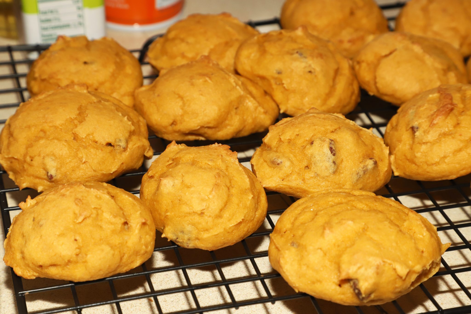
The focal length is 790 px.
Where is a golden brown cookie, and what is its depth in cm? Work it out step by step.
Location: (354, 247)
Opposite edges: (271, 241), (442, 252)
Apparent span = √((442 - 271)² + (252 - 241)²) = 171 px
True span ≈ 6.6 cm
Depth = focal length × true span / apparent span = 790 × 6.6 / 171 = 30.5 cm
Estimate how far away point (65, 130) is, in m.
0.345
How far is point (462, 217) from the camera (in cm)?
38.1
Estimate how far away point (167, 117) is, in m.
0.368
